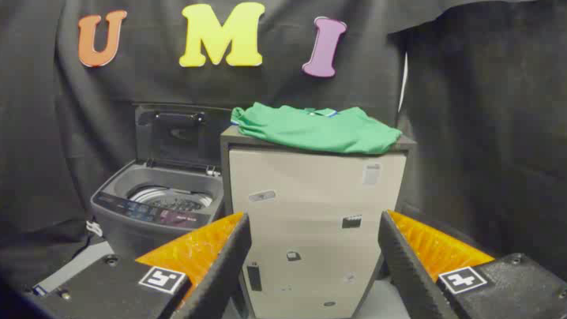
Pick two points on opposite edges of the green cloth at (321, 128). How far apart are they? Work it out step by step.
Real size ≈ 33.8 cm
Opposite edges: (238, 125), (400, 132)
Apparent size = sqrt((400 - 238)^2 + (132 - 125)^2) = 162 px
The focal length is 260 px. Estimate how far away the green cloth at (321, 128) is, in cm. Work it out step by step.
Depth = focal length * real size / apparent size = 260 * 33.8 / 162 = 54.2 cm
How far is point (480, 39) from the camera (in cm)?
61.3
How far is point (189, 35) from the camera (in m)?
0.940
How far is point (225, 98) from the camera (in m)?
1.050
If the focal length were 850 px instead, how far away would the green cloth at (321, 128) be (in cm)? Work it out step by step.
Depth = focal length * real size / apparent size = 850 * 33.8 / 162 = 177.3 cm
